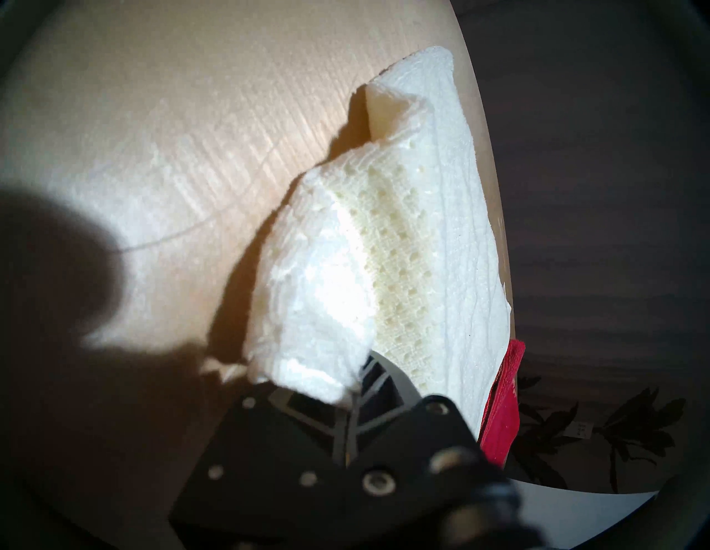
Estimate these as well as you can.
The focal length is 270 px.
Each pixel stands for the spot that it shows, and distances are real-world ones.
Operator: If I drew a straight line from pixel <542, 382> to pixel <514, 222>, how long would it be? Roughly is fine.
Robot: 0.95 metres
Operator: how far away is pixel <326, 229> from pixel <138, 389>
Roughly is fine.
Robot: 0.08 metres
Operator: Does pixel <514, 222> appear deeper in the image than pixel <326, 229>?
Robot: Yes
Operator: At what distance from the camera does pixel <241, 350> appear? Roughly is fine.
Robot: 0.08 metres
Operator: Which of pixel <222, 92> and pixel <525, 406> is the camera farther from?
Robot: Pixel <525, 406>
